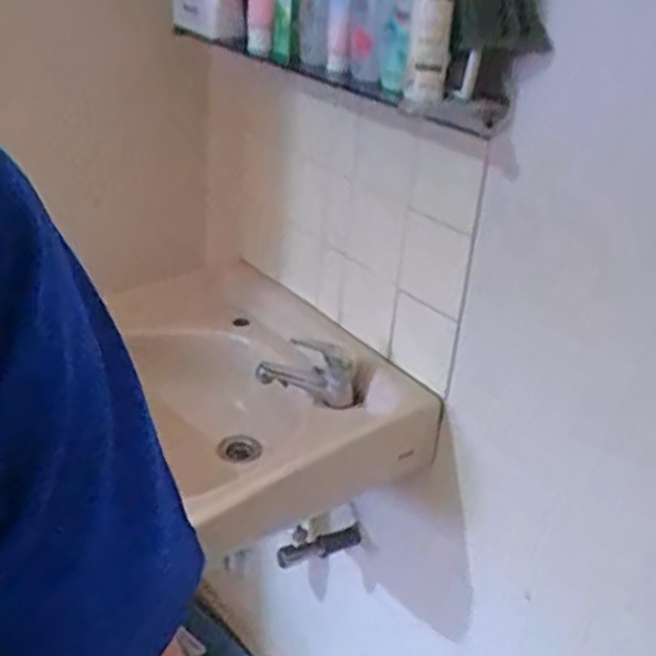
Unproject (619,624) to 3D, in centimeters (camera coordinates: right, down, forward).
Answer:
(35.5, 36.1, 92.1)

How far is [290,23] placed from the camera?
2.985ft

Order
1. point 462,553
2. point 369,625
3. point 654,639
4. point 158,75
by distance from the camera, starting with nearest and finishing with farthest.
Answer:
point 654,639 < point 462,553 < point 369,625 < point 158,75

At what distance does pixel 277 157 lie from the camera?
1188 mm

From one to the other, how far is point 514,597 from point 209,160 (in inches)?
33.23

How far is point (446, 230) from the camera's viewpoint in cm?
87.0

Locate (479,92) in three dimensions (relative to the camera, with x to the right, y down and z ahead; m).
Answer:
(0.152, -0.236, 0.766)

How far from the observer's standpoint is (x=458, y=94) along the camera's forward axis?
75.3cm

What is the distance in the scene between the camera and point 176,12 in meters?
1.025

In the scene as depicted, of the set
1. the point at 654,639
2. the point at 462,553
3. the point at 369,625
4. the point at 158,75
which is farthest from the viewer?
the point at 158,75

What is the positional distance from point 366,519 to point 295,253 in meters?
0.408

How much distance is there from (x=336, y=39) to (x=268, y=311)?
17.62 inches

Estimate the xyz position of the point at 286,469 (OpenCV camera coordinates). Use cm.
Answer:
(-6.0, 20.3, 110.9)

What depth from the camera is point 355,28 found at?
0.826 meters

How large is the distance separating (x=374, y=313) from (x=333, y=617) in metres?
0.590

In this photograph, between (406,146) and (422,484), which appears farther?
(422,484)

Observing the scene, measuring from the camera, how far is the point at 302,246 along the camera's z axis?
1.146 metres

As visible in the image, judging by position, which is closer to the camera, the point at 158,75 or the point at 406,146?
the point at 406,146

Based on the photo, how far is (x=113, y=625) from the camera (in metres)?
0.280

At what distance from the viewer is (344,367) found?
0.978 meters

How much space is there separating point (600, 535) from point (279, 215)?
0.653 metres

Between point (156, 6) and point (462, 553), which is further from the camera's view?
point (156, 6)

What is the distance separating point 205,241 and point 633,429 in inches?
32.91
